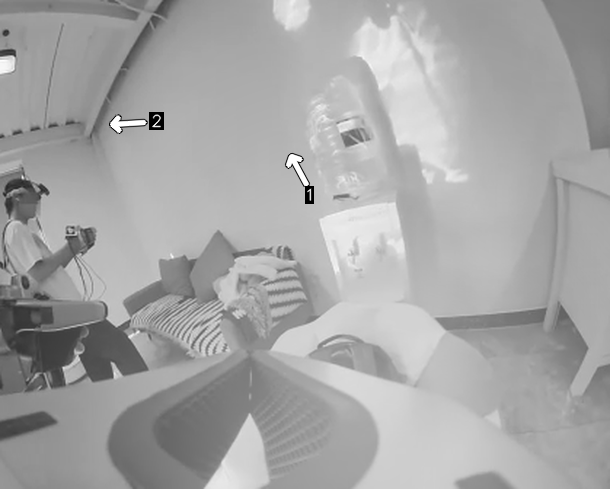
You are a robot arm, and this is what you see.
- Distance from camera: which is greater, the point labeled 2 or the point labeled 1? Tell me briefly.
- It would be the point labeled 2.
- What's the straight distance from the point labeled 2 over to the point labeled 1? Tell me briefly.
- It's about 226.5 centimeters.
